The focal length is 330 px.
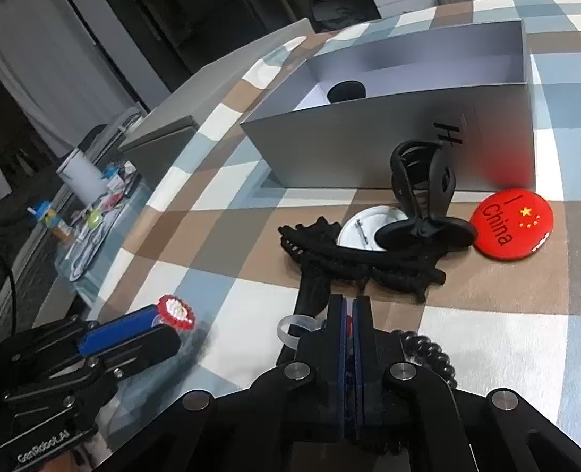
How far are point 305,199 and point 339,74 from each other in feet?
0.370

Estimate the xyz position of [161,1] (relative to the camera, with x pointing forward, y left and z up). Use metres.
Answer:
(1.873, 1.072, 1.711)

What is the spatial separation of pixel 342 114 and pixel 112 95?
11.715 ft

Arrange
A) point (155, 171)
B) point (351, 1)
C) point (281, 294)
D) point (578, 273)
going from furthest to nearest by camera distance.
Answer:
point (351, 1) → point (155, 171) → point (281, 294) → point (578, 273)

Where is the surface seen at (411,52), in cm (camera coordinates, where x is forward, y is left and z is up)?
(19.6, -8.2, 13.2)

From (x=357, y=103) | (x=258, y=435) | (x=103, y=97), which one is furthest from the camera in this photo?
(x=103, y=97)

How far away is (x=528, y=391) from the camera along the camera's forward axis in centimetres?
8.6

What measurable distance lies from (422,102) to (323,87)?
0.519ft

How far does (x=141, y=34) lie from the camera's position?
2183mm

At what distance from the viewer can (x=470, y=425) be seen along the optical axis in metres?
0.059

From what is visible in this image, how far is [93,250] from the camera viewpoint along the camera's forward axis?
2.514 feet

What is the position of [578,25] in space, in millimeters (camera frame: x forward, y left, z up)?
(191, -297, 230)

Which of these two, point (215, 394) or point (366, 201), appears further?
point (366, 201)

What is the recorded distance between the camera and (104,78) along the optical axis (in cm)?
272.0

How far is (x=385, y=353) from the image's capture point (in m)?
0.088

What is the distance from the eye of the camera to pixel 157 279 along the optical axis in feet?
0.915

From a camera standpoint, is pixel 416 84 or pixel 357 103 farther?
pixel 416 84

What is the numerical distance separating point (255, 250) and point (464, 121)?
0.155 meters

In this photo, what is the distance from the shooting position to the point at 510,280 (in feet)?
0.382

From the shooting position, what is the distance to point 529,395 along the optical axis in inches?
3.34

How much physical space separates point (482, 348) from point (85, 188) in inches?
51.05

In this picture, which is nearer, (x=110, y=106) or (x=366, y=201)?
(x=366, y=201)

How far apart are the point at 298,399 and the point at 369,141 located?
0.138 m
